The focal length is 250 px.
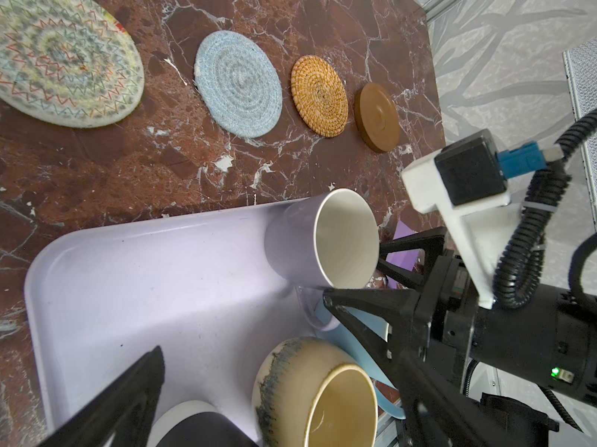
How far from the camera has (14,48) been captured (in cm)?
15.7

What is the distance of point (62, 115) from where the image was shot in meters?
0.17

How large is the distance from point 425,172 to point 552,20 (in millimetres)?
658

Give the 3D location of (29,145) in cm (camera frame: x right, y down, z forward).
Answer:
(-19.0, -5.2, 16.2)

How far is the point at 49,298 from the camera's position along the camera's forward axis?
0.519ft

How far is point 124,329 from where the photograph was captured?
185mm

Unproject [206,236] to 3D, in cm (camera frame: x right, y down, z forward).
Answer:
(-8.7, 1.1, 23.2)

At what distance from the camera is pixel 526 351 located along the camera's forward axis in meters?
0.15

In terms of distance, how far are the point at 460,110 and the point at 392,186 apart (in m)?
0.37

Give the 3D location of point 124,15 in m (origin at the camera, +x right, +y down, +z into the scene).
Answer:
(-0.153, -0.171, 0.208)

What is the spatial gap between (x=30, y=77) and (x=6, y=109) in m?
0.03

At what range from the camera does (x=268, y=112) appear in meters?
0.29

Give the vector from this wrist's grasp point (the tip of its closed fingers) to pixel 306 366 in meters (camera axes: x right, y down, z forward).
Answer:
(0.014, 0.057, 0.110)

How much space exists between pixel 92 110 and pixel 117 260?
0.11m

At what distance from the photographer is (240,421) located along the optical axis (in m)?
0.24

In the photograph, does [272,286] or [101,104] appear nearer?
[101,104]

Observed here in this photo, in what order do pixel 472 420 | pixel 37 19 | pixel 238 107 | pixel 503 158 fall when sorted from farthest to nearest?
pixel 238 107 → pixel 37 19 → pixel 503 158 → pixel 472 420

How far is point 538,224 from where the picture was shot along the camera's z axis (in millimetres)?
134

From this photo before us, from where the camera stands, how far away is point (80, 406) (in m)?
0.16

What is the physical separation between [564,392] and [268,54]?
1.216ft

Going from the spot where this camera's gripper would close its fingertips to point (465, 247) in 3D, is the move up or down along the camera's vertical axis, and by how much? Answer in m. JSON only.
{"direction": "up", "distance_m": 0.037}

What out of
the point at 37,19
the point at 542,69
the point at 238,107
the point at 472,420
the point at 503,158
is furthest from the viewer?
the point at 542,69

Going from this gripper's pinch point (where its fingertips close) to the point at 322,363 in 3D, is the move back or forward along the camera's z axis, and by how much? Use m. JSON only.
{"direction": "forward", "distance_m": 0.111}

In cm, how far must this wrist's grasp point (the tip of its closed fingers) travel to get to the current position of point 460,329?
11.2

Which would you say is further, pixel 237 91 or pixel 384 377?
pixel 237 91

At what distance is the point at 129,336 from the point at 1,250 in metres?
0.10

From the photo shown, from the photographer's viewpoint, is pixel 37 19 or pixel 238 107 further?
pixel 238 107
